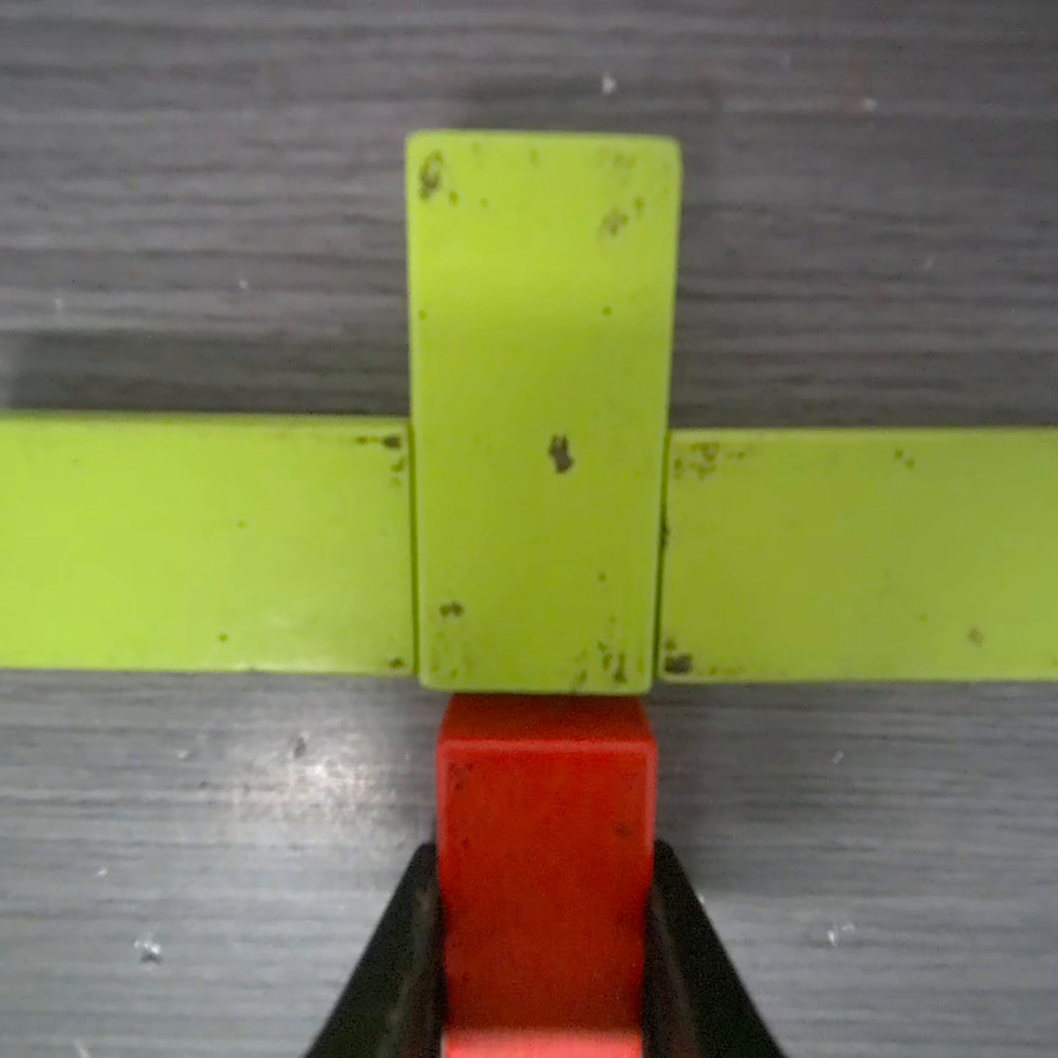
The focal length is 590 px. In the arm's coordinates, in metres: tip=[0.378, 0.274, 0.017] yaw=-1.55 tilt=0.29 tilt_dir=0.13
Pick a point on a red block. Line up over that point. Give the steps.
Red block: at (547, 805)
Where the gripper would land: (554, 871)
Gap right in the image ≈ -0.001 m
Gap up in the image ≈ 0.022 m
Image right, in the arm's axes = (cos(yaw), sin(yaw)) = (cos(-1.55), sin(-1.55)) = (0.021, -1.000)
Image up, in the arm's axes = (-sin(yaw), cos(yaw)) = (1.000, 0.021)
Move = gap right × image right + gap up × image up = -0.001 × (0.021, -1.000) + 0.022 × (1.000, 0.021) = (0.022, 0.001) m
New position = tip + move = (0.378, 0.274) + (0.022, 0.001) = (0.400, 0.275) m
Length of the move = √(0.022² + 0.001²) = 0.022 m
Lined up to begin with (within 0.02 m)? 0.022 ≥ 0.02, so no
